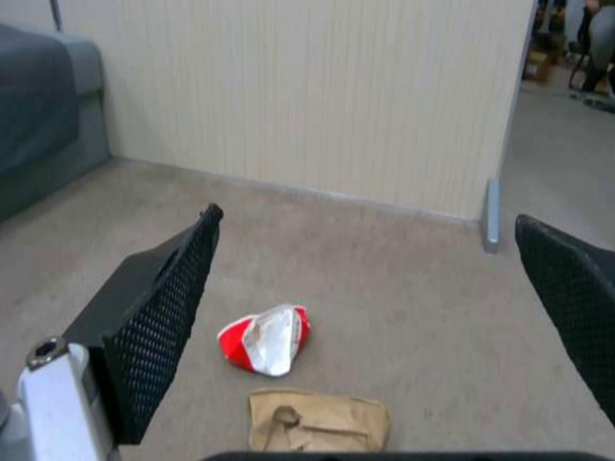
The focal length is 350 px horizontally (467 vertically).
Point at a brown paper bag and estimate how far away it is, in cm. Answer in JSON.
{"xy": [293, 419], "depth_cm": 45.9}
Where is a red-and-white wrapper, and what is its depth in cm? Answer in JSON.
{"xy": [262, 343], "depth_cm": 57.8}
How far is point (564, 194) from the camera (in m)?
1.34
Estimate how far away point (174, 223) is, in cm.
91.2
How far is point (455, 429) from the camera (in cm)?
53.4
